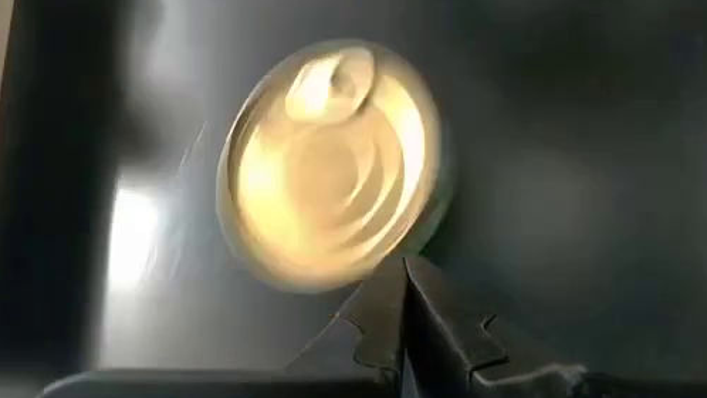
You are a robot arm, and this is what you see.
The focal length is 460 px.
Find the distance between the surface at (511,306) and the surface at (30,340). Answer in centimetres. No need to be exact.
26 cm
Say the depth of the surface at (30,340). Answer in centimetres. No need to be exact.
26 cm
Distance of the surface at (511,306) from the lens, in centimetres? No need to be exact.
16 cm
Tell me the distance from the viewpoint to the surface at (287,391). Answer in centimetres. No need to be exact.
3 cm
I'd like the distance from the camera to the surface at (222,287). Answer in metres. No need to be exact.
0.21 m
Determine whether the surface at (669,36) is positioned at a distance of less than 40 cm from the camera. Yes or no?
yes
